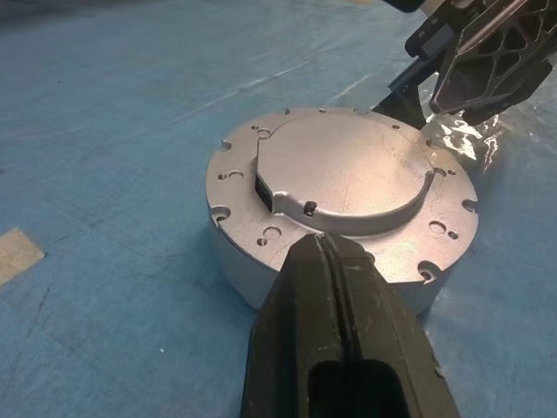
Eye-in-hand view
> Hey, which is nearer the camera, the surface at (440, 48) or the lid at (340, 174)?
the lid at (340, 174)
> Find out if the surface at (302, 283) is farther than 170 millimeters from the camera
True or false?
false
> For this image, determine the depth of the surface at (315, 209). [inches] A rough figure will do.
4 inches
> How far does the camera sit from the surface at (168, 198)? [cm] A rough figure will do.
18 centimeters
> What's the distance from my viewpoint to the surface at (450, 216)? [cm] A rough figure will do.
12 centimeters
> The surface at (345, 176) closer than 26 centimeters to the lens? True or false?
true
